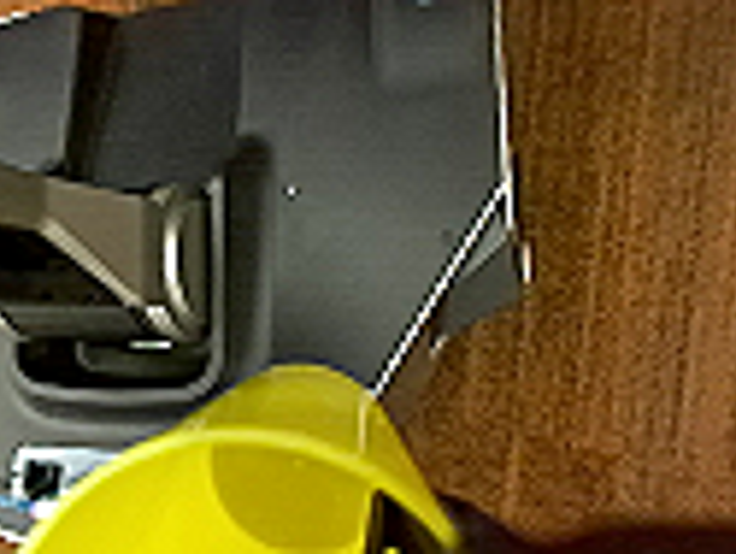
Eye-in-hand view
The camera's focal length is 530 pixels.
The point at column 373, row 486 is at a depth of 11 centimeters.
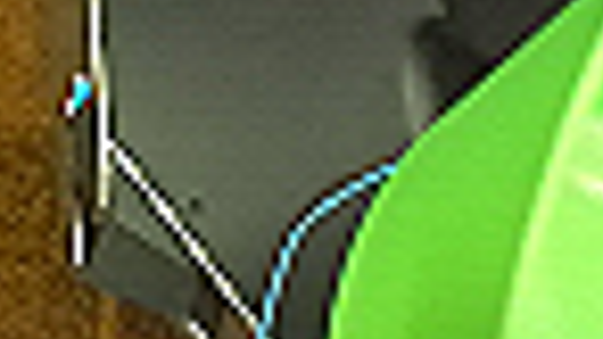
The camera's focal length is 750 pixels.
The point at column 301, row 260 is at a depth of 42 centimeters.
